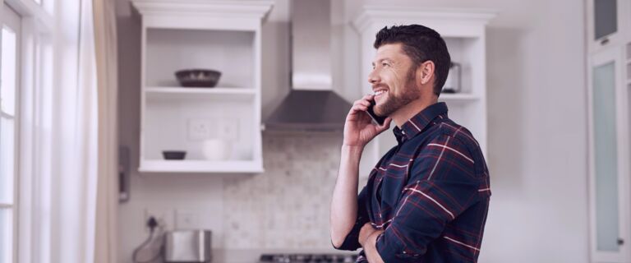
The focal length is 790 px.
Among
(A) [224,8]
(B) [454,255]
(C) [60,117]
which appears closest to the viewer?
(B) [454,255]

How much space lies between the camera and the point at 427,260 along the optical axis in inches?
63.0

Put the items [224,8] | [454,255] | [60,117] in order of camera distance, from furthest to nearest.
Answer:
1. [224,8]
2. [60,117]
3. [454,255]

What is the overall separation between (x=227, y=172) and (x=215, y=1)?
2.81 feet

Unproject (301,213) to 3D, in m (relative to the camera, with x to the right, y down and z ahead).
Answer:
(-0.08, 0.45, 4.34)

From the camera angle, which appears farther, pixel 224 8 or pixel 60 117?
pixel 224 8

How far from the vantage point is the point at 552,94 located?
15.0 ft

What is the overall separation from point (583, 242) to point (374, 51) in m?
1.66

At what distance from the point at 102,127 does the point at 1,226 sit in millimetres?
756

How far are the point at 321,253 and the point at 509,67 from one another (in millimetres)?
1514

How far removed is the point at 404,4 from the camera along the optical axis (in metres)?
4.48

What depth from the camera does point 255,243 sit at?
430 cm

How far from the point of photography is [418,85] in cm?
172

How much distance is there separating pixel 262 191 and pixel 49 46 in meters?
1.58

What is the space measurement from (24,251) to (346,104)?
1781 mm

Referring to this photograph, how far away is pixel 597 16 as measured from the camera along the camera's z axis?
4402 mm

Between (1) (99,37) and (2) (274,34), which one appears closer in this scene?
(1) (99,37)

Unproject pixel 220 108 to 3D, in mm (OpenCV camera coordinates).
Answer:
(-513, -127, 4273)

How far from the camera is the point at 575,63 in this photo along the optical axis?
4.57 meters

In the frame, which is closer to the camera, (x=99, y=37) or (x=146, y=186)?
(x=99, y=37)

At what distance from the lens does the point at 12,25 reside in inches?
112

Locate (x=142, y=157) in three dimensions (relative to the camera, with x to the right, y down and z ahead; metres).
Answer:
(-0.86, 0.13, 3.93)

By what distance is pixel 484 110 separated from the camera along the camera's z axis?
4125 mm
